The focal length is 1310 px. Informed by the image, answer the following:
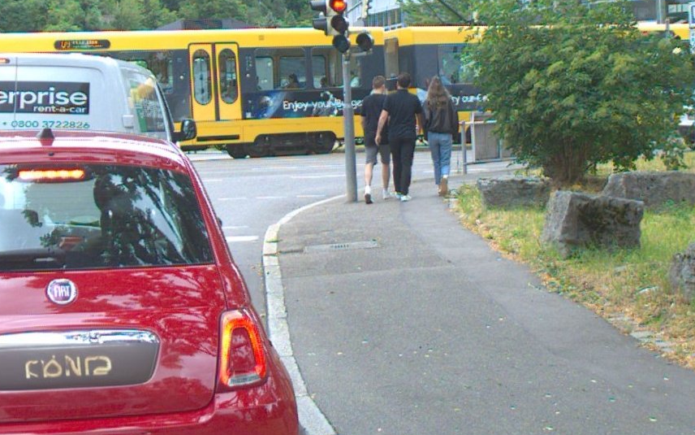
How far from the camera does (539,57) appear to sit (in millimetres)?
18368

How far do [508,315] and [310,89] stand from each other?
2755cm

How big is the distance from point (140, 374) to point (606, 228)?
25.6ft

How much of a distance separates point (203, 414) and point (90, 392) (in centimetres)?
36

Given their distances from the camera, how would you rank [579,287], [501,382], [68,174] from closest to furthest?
[68,174]
[501,382]
[579,287]

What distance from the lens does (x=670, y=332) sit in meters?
8.55

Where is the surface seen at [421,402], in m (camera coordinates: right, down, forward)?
(0.38, 0.91, 6.88)

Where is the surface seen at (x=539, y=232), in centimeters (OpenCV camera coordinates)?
(190, 14, 1323)

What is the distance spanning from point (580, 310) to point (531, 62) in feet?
31.0

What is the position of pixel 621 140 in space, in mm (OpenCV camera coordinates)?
(3928, -1067, 19148)

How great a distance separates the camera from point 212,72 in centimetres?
3787

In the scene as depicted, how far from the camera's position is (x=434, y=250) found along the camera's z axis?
12872 mm

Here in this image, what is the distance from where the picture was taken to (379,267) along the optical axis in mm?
11948

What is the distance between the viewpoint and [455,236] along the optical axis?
13.7m

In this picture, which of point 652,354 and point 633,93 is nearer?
point 652,354

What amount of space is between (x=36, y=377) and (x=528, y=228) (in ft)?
32.6

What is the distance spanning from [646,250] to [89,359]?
779 centimetres

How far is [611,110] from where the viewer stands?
17.7 m

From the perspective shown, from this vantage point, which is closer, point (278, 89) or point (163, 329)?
point (163, 329)

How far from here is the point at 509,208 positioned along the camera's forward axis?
51.4 ft

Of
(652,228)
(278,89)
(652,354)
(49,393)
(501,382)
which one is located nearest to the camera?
(49,393)

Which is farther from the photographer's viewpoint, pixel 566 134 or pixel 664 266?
pixel 566 134

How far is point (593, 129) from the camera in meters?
18.1
